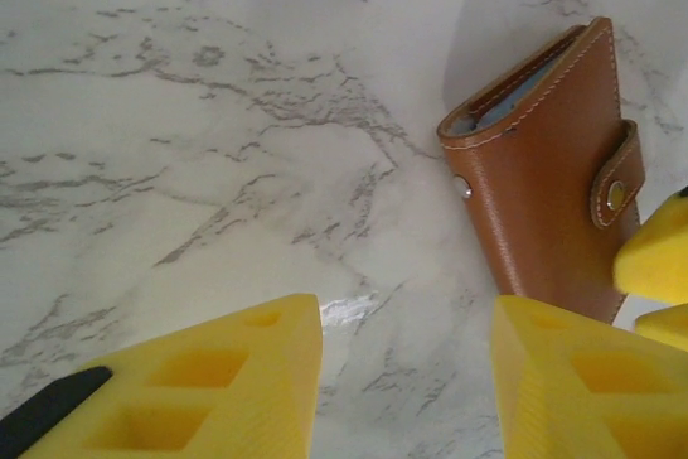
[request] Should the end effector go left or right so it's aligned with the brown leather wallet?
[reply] right
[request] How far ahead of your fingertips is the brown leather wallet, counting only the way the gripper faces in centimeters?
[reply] 5.0 centimetres
